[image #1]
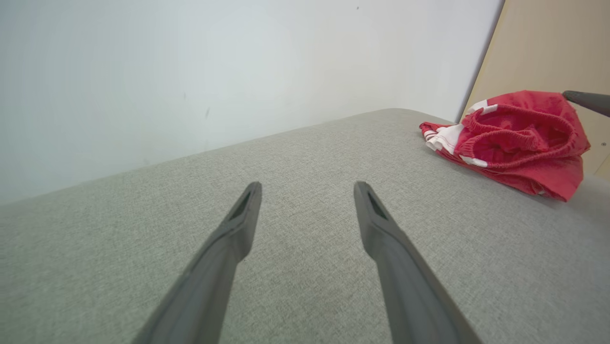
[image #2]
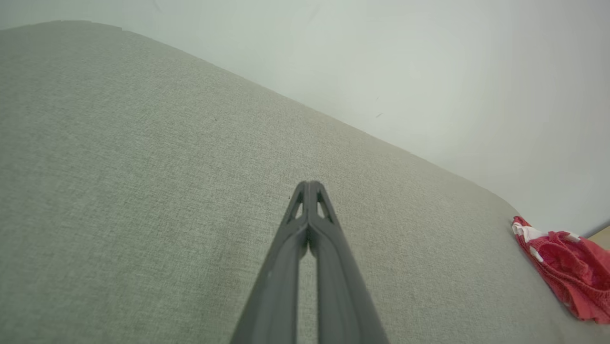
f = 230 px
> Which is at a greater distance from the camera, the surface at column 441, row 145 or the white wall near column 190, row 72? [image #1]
The white wall near column 190, row 72
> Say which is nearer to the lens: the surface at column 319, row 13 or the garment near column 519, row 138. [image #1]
The garment near column 519, row 138
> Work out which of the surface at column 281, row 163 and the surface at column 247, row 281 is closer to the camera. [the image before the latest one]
The surface at column 247, row 281
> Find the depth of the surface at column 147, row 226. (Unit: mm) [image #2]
149 mm
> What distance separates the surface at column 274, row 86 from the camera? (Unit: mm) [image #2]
545 mm
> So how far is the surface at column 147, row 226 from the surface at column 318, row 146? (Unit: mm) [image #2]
205 mm
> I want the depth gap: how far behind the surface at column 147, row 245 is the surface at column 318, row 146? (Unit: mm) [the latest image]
160 mm
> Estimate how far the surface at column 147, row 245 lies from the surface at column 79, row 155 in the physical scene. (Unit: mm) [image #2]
85 mm
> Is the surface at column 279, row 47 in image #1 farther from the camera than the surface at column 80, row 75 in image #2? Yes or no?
Yes
